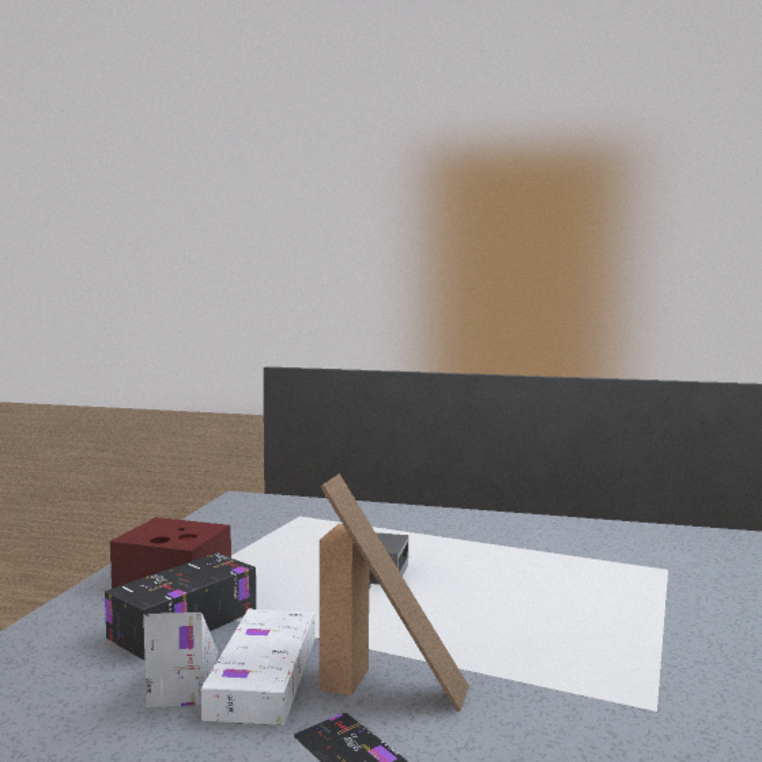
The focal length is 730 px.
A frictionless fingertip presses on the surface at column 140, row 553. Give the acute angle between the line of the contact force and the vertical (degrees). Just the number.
90
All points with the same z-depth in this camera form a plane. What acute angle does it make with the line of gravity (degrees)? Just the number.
7
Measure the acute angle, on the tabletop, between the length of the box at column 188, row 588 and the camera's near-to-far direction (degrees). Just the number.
39
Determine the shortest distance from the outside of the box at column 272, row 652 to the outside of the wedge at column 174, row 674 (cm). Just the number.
0.6
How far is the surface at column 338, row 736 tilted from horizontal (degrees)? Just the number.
0
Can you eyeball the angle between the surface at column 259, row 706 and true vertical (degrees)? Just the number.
0
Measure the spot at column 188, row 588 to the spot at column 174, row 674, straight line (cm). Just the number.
13.2
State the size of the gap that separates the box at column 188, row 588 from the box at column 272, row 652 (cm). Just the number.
3.8
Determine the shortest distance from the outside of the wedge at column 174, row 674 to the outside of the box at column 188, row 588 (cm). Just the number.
0.6
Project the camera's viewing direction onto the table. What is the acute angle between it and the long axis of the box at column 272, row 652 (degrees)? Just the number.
4
